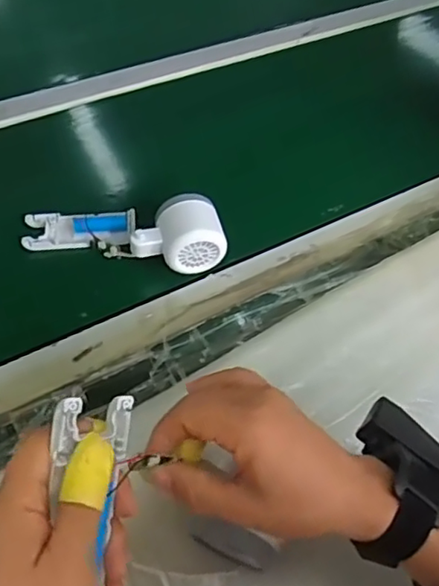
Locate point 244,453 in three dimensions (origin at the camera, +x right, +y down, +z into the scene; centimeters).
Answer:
(1.4, 8.5, 31.3)

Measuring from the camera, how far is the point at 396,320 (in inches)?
20.07

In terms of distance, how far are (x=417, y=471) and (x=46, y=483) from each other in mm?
204

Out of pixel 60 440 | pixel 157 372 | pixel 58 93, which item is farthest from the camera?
pixel 58 93

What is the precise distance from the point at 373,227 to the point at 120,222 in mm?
255

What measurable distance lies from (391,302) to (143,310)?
0.225 meters

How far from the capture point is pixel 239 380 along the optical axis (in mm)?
373

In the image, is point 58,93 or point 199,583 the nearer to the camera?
point 199,583

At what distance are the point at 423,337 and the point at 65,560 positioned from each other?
347 mm

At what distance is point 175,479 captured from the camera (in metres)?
0.332

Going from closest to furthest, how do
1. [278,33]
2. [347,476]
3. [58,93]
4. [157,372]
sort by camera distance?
[347,476]
[157,372]
[58,93]
[278,33]

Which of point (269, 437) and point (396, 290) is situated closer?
point (269, 437)

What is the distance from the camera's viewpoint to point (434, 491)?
0.331 meters

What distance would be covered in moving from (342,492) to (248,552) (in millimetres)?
114

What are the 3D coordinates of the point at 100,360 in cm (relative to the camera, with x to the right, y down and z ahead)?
(-9.8, 5.5, 48.7)

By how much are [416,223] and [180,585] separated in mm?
393

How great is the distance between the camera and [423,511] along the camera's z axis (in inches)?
12.69

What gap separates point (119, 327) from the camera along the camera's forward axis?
507 millimetres

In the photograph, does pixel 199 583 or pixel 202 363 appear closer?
pixel 199 583

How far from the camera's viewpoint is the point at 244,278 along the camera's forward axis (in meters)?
0.542

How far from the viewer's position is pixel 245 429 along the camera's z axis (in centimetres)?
31.3

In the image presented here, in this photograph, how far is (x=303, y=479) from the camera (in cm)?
31.3

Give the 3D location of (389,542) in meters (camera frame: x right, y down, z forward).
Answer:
(0.094, 0.137, 0.322)
